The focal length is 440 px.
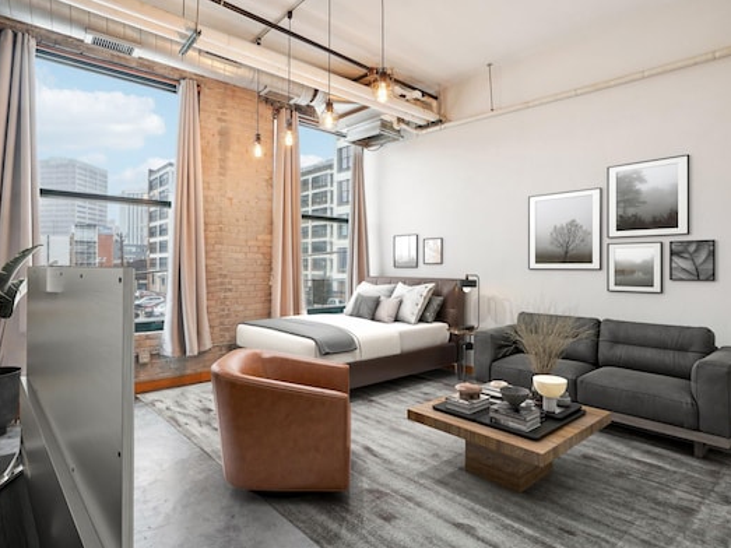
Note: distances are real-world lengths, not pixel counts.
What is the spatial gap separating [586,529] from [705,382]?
1.50 metres

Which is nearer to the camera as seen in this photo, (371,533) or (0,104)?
(371,533)

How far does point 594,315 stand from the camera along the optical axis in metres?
4.41

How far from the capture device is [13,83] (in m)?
3.53

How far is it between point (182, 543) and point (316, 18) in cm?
413

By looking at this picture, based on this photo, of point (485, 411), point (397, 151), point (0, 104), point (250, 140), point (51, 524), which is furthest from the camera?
point (397, 151)

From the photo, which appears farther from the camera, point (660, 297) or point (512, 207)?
point (512, 207)

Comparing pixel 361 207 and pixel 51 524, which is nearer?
pixel 51 524

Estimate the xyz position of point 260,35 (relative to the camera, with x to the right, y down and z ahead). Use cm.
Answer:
(-104, -236, 426)

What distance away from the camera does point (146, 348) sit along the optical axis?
4.46 meters

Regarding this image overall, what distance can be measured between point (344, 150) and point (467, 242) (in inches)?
93.9

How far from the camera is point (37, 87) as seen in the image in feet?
12.5

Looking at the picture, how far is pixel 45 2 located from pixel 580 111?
4745 millimetres

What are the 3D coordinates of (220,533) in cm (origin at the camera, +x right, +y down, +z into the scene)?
(-71, 126, 214)

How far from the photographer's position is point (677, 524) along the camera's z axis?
231 cm

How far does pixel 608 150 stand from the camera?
4.30 m

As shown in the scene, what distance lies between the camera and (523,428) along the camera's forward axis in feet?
8.10

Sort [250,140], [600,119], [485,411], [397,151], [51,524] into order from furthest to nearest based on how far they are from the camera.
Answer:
[397,151]
[250,140]
[600,119]
[485,411]
[51,524]

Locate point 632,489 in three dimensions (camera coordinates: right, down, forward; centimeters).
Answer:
(154, 124, 265)

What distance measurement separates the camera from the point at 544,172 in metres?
4.75

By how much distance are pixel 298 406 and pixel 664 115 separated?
13.1ft

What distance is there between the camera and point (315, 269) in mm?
6242

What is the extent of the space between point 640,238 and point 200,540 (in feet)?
13.7
